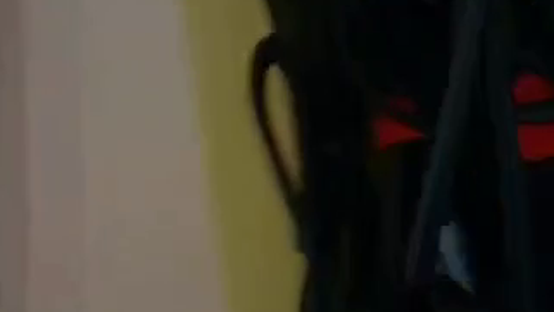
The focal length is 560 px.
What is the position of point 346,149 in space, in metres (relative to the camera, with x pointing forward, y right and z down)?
(0.154, 0.019, -0.002)

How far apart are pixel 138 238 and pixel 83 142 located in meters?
0.037

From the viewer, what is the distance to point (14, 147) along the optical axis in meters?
0.207

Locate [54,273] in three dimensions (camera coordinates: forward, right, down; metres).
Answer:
(0.202, -0.075, 0.041)

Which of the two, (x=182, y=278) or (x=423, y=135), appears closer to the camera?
(x=423, y=135)

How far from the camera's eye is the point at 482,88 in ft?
0.415

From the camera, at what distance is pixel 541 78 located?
130mm

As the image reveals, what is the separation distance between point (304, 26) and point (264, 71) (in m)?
0.028

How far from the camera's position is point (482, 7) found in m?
0.127

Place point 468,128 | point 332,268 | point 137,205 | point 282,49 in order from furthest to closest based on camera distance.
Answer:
point 137,205
point 282,49
point 332,268
point 468,128

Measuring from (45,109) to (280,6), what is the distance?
8.8 cm

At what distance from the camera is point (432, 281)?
10.0 centimetres

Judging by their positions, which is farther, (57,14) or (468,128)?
(57,14)

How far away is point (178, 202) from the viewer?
195mm

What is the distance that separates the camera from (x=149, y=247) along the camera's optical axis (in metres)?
0.197

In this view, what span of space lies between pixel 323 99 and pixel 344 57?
0.013 meters

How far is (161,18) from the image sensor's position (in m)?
0.199

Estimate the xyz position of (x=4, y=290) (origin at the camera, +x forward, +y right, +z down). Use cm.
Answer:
(20.5, -9.3, 4.7)

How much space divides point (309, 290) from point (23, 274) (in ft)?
0.339

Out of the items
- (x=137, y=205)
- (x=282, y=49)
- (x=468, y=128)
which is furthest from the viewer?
(x=137, y=205)

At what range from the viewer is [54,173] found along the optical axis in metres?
0.204

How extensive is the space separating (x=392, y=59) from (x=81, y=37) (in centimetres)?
11.1
